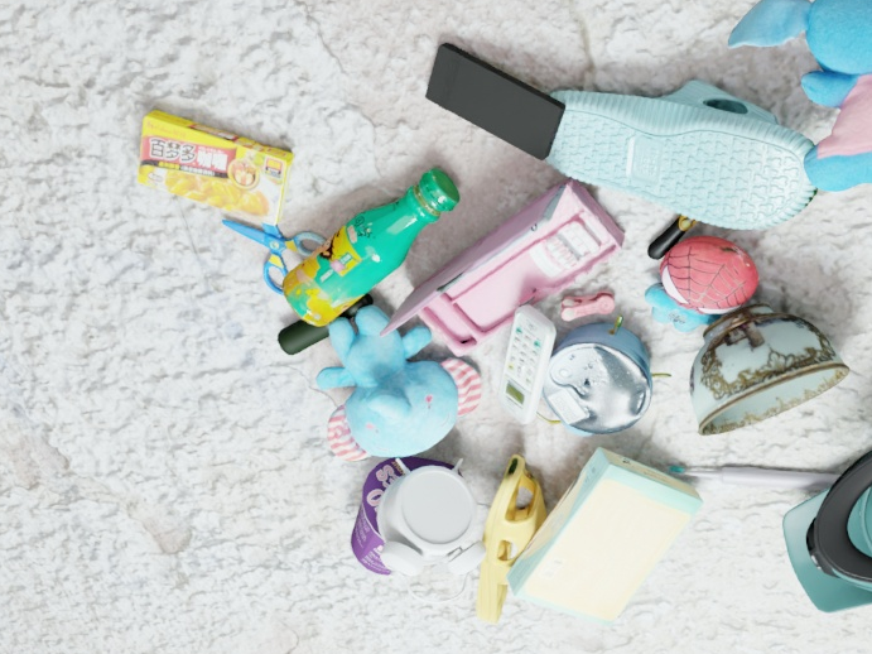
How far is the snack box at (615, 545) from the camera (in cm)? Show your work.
Edges: (652, 467), (550, 608)
Physical span ≈ 19.5 cm
Apparent span = √((652 - 550)² + (608 - 467)²) = 174 px
Focal length ≈ 1160 px
Distance from the camera = focal length × physical span / apparent span = 1160 × 19.5 / 174 = 130.0 cm
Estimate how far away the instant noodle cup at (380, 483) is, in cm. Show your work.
Edges: (430, 458), (366, 568)
Physical span ≈ 15.2 cm
Apparent span = √((430 - 366)² + (568 - 458)²) = 127 px
Distance from the camera = focal length × physical span / apparent span = 1160 × 15.2 / 127 = 138.8 cm
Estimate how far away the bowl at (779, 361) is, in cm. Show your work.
Edges: (698, 430), (848, 366)
Physical span ≈ 16.0 cm
Apparent span = √((848 - 698)² + (430 - 366)²) = 163 px
Distance from the camera = focal length × physical span / apparent span = 1160 × 16.0 / 163 = 113.9 cm
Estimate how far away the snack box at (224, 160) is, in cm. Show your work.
Edges: (140, 145), (285, 190)
Physical span ≈ 15.6 cm
Apparent span = √((285 - 140)² + (190 - 145)²) = 152 px
Distance from the camera = focal length × physical span / apparent span = 1160 × 15.6 / 152 = 119.1 cm
